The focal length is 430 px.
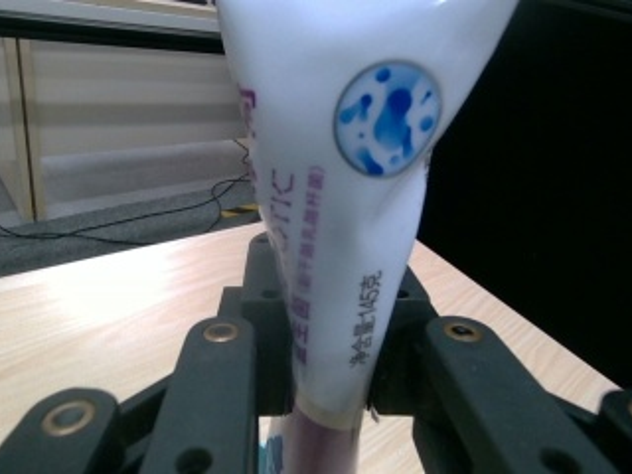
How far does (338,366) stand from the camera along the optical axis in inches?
2.96

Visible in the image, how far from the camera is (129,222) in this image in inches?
61.30

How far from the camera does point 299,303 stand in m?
0.07

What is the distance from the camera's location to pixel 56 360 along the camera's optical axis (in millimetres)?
325

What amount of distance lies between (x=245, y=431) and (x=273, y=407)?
0.105 feet

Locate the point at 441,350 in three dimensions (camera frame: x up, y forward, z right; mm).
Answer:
(-18, 71, 20)

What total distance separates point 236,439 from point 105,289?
40.2 cm

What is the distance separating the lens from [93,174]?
63.59 inches

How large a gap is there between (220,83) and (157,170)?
1.582 feet

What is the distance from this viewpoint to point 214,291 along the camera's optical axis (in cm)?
44.4

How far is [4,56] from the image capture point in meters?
1.05

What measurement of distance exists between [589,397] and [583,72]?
82.9cm

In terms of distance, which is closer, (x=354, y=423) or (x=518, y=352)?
(x=354, y=423)

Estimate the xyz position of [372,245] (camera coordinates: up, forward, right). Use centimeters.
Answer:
(-0.1, 6.3, 0.8)

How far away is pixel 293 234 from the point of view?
0.207 ft

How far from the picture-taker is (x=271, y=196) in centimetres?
6.1

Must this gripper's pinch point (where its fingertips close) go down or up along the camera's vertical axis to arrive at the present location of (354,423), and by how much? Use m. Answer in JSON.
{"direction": "down", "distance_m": 0.029}

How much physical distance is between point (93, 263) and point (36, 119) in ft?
3.43

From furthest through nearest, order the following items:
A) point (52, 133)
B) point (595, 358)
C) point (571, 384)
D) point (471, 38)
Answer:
point (52, 133) > point (595, 358) > point (571, 384) > point (471, 38)

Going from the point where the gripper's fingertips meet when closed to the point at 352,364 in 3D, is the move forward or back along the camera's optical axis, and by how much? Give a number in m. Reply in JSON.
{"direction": "back", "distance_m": 0.038}

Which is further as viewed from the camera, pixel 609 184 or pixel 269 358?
pixel 609 184

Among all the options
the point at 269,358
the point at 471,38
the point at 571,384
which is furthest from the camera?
the point at 571,384

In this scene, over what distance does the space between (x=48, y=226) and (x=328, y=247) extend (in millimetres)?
1627

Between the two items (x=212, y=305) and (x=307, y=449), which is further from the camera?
(x=212, y=305)

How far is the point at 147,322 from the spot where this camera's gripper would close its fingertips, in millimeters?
320

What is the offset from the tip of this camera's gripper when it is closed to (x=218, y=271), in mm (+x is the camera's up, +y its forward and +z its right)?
(-31, 358, -109)

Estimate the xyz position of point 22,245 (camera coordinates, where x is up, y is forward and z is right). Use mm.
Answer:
(-29, 1292, -944)
